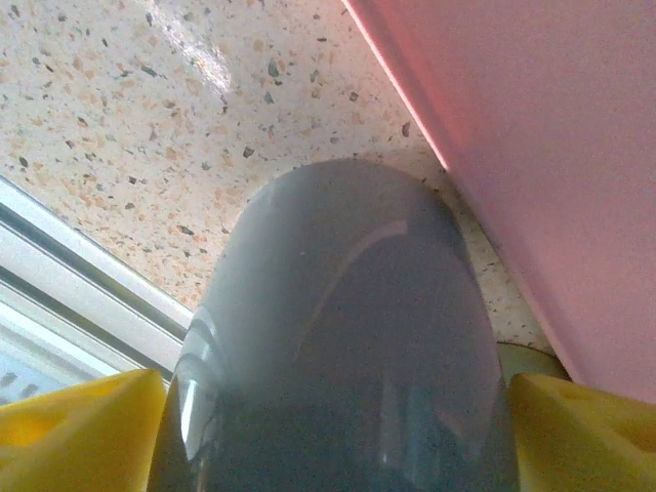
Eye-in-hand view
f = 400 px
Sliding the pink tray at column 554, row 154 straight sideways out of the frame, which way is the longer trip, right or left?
left
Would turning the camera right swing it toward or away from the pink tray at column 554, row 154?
toward
